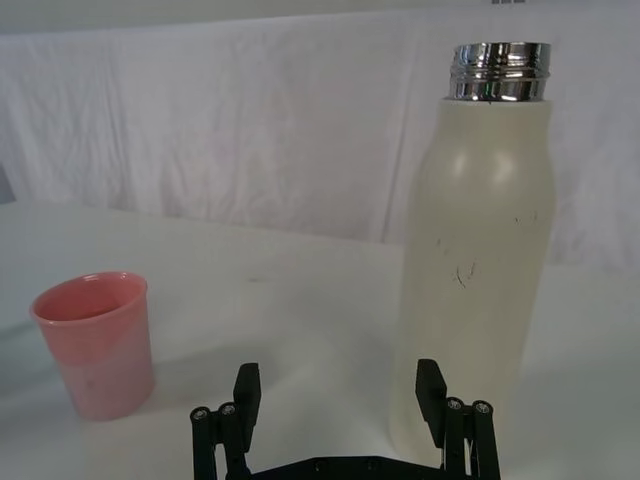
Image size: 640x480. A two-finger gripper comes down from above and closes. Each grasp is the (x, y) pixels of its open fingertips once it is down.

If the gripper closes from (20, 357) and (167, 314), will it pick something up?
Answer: Yes

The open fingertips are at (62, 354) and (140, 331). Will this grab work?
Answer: No

